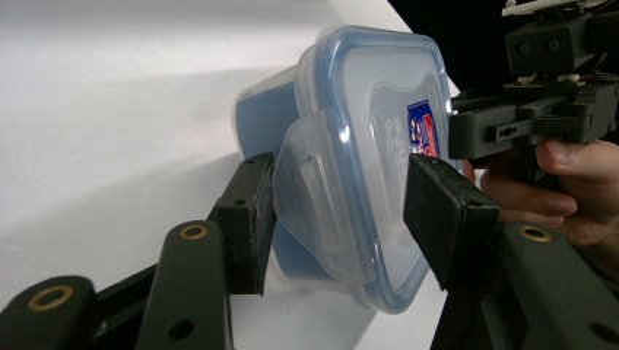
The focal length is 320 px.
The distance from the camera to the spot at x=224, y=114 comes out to 15.9cm.
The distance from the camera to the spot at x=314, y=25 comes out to 26.7cm.
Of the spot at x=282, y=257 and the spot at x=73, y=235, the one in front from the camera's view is the spot at x=73, y=235.
